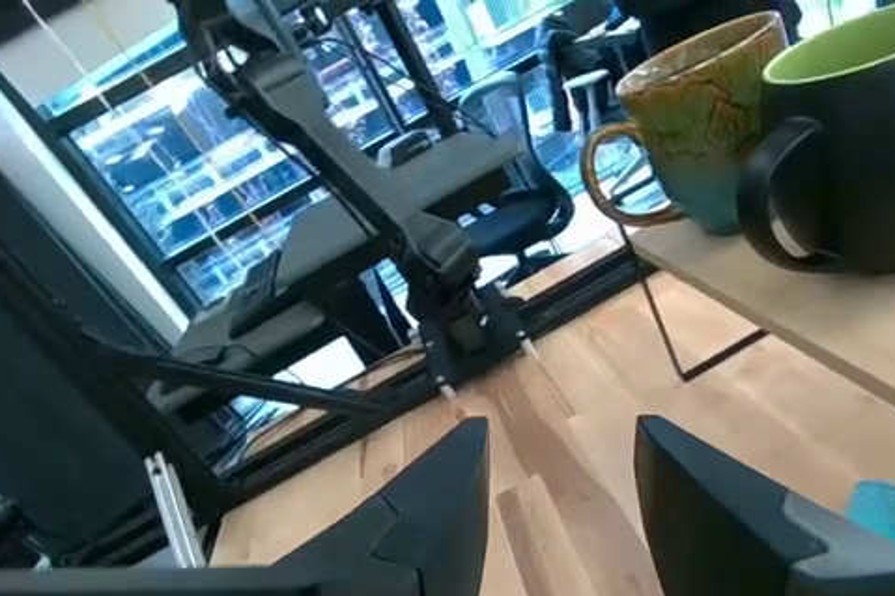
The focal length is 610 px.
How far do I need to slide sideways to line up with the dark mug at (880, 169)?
It's 14.7 centimetres to the right.
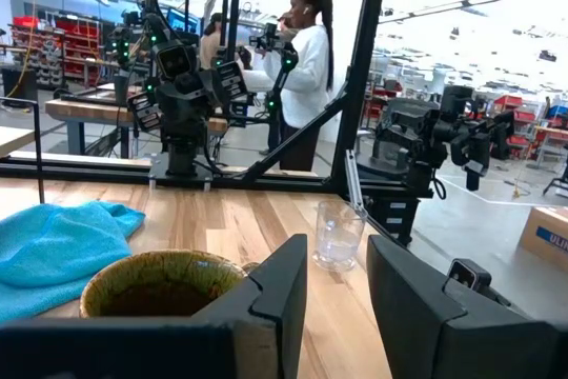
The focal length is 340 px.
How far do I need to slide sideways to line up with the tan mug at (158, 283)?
It's 12.6 centimetres to the left.
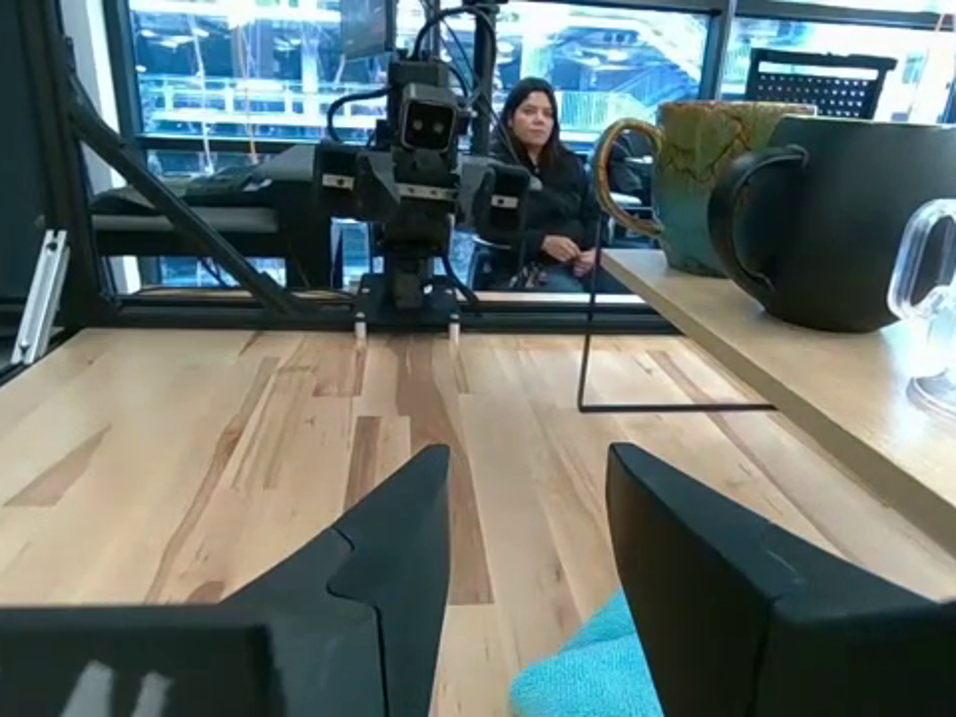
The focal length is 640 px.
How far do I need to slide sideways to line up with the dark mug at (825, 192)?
It's 16.0 centimetres to the right.
